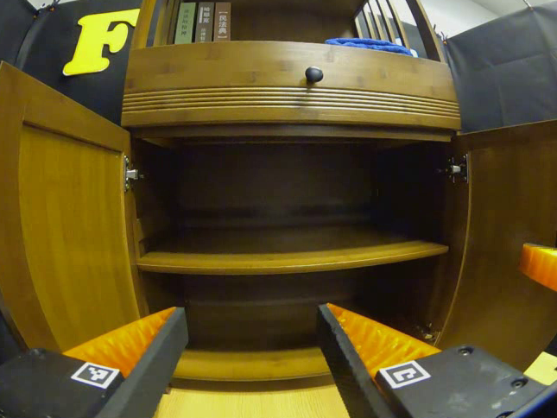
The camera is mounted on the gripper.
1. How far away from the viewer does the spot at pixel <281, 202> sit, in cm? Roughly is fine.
Around 72 centimeters.
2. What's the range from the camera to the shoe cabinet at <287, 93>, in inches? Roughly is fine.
Around 14 inches.
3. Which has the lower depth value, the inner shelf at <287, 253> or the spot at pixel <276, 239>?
The inner shelf at <287, 253>.
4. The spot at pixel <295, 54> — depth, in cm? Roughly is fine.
Around 36 centimeters.
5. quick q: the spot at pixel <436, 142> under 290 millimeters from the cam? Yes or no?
No.
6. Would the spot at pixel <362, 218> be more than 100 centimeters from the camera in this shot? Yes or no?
No.
